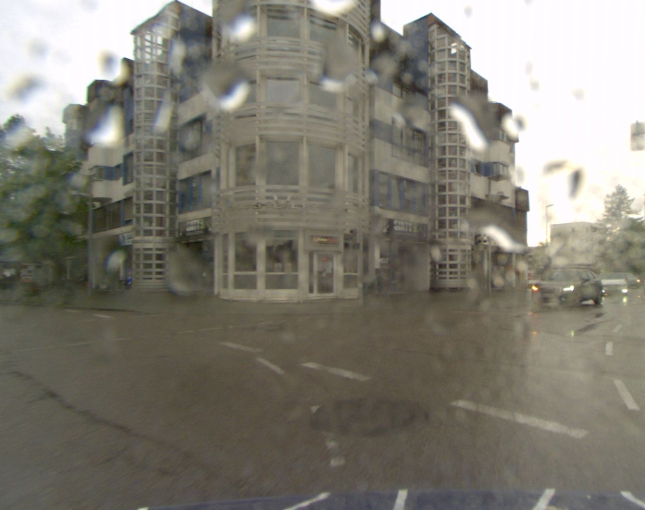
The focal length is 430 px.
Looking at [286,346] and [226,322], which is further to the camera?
[226,322]

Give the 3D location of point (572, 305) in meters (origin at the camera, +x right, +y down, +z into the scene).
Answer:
(9.73, 1.93, 15.25)

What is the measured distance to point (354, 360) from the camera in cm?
787

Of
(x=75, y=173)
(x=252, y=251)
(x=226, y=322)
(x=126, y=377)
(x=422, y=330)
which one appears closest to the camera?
(x=126, y=377)

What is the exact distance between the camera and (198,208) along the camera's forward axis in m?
30.0

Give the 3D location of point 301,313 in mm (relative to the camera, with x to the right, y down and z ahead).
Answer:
(-595, 2136, 16293)

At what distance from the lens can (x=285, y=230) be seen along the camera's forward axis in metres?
20.2

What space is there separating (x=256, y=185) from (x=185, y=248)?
10826 mm

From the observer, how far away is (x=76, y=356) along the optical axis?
948 centimetres

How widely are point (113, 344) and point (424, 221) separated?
64.5 feet

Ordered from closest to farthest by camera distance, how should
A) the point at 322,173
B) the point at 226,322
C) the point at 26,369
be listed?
1. the point at 26,369
2. the point at 226,322
3. the point at 322,173

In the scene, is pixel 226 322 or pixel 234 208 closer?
pixel 226 322

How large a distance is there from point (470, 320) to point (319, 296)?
932cm

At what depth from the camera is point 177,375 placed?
24.0ft

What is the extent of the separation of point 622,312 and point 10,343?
653 inches

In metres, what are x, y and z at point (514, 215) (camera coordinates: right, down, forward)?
(16.83, -3.46, 35.49)

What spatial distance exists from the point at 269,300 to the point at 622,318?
14065 mm

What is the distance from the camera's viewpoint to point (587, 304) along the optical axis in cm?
1516

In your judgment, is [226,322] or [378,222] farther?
[378,222]

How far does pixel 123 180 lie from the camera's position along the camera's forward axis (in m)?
37.5

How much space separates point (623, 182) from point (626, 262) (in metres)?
14.7

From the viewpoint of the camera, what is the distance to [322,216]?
20.5m

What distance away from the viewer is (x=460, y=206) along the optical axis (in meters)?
26.6
